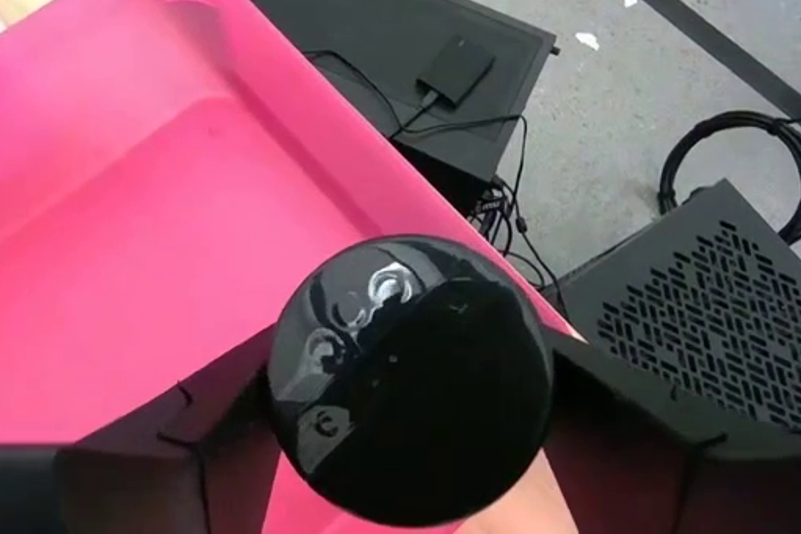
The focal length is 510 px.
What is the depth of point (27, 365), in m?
0.191
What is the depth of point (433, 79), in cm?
63.5
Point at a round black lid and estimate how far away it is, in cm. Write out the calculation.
Location: (409, 362)
Edges: (268, 381), (550, 381)
Size in the image = 550 - 268 = 282 px
Real size: about 4.2 cm
Depth = focal length * real size / size in the image = 510 * 4.2 / 282 = 7.6 cm
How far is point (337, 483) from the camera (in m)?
0.075
